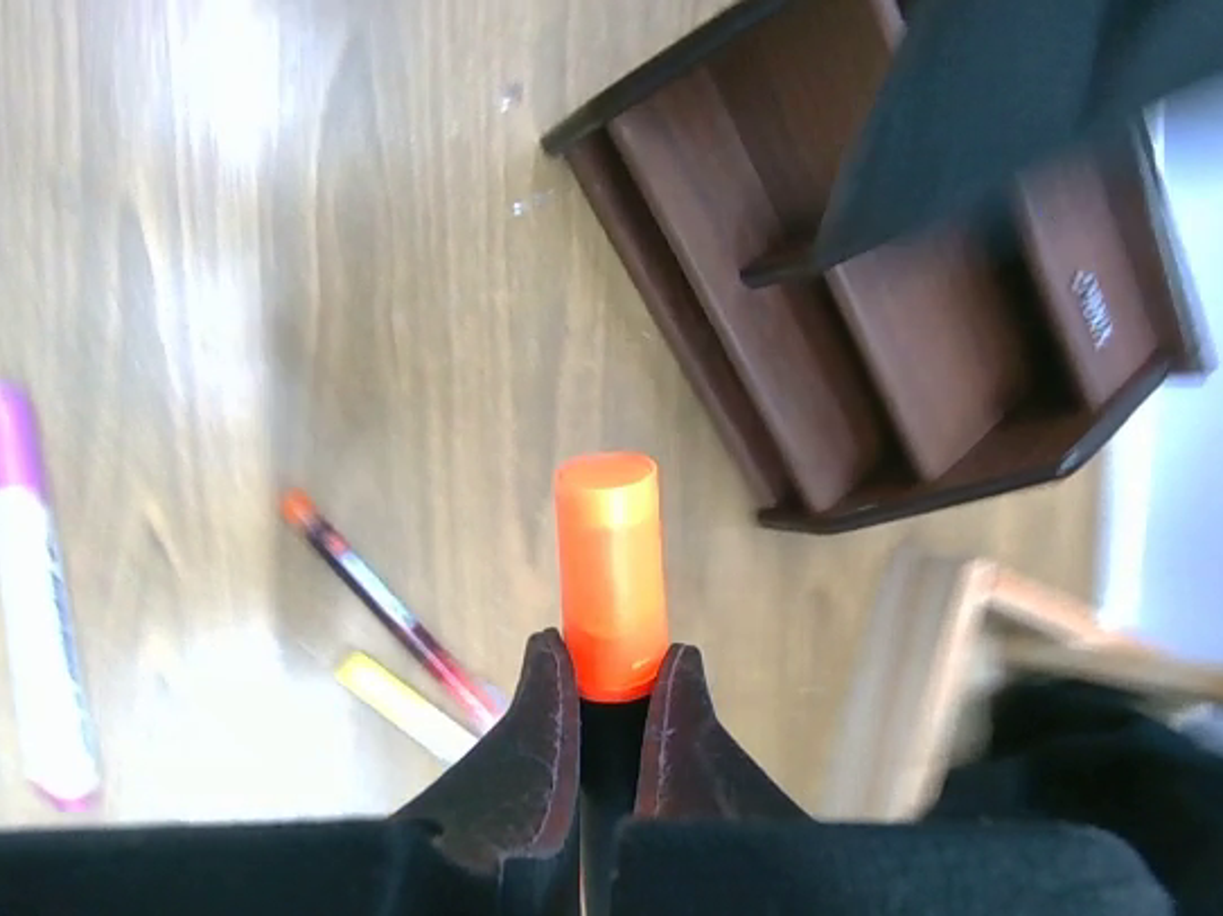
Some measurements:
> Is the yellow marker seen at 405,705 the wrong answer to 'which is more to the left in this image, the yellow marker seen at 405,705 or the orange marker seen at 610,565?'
no
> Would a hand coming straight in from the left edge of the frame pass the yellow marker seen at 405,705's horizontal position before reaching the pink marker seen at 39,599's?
no
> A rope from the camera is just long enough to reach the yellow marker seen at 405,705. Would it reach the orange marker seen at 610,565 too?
yes
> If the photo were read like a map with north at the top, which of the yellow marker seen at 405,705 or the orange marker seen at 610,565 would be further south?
the yellow marker
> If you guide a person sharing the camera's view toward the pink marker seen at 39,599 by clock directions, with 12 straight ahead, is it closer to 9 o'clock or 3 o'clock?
9 o'clock
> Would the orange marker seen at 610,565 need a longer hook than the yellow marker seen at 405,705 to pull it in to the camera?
no
